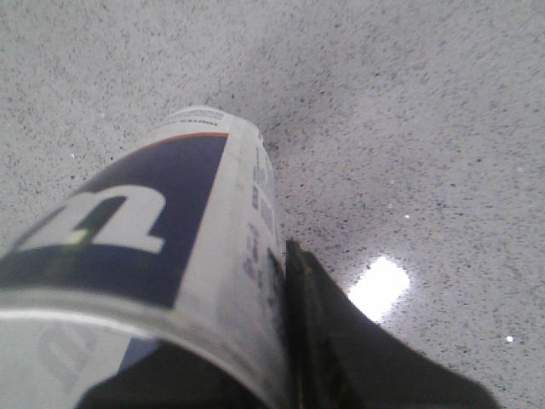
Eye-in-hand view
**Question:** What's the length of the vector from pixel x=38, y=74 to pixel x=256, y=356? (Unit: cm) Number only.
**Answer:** 33.3

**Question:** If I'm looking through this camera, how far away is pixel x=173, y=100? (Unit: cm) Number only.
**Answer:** 32.1

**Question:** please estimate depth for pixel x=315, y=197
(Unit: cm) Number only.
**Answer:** 30.1

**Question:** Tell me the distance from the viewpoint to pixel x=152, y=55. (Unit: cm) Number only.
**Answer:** 32.9

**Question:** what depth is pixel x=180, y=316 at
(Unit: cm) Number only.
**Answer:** 7.1

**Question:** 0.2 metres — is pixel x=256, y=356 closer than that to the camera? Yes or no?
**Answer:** Yes.

